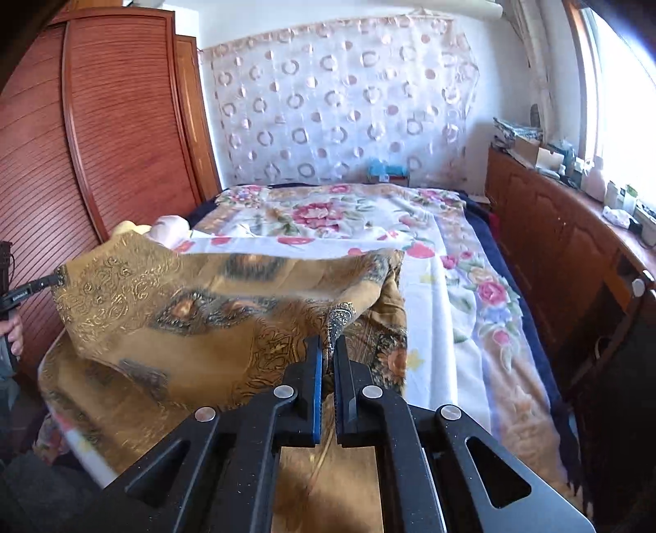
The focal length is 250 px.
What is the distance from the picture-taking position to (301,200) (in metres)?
1.286

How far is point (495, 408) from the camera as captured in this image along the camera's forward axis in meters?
0.371

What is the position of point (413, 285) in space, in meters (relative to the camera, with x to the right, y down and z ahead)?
(0.111, 0.008, 0.314)

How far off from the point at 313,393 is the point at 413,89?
208.3 centimetres

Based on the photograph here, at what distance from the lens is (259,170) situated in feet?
6.853

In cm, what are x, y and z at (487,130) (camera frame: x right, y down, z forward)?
(127.2, -118.0, 144.7)

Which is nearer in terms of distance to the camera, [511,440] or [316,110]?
[511,440]

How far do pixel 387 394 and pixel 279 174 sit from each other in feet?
7.454

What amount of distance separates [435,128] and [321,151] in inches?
37.05

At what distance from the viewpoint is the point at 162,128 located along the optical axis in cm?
93.6

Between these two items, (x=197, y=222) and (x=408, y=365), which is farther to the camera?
(x=197, y=222)

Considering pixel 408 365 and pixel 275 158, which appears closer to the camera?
pixel 408 365

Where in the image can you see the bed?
(451,295)

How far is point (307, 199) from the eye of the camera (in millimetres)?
1279

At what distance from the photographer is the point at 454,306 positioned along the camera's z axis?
0.620m

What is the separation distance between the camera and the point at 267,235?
100.6 cm

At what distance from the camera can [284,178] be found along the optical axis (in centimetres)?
210.2

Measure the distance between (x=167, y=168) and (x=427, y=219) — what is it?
51.89 inches
